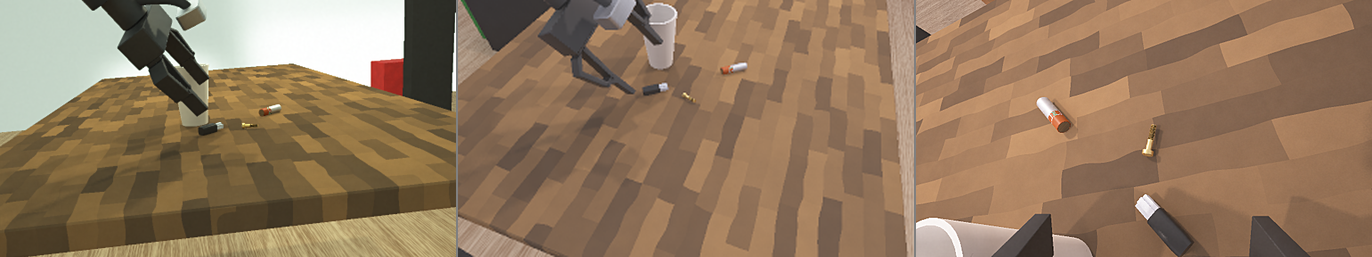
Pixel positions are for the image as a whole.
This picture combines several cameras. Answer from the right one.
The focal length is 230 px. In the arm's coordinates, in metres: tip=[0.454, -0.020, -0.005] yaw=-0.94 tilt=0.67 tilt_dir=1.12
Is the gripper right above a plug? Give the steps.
Plug: pixel (1164, 226)
Spot straight below the gripper: (1176, 235)
Offset right in the picture ≈ -0.008 m
Offset up in the picture ≈ 0.005 m
Picture right, in the arm's axes = (cos(yaw), sin(yaw)) = (cos(-0.94), sin(-0.94)) = (0.590, -0.808)
Picture up, in the arm's axes = (-sin(yaw), cos(yaw)) = (0.808, 0.590)
Move = offset right · picture right + offset up · picture up = -0.008 · (0.590, -0.808) + 0.005 · (0.808, 0.590) = (-0.001, 0.009) m
Target = tip + move = (0.454, -0.020) + (-0.001, 0.009) = (0.453, -0.011) m
Length of the move = √((-0.001)² + 0.009²) = 0.009 m
Lined up (within 0.02 m)? 0.009 < 0.02, so yes
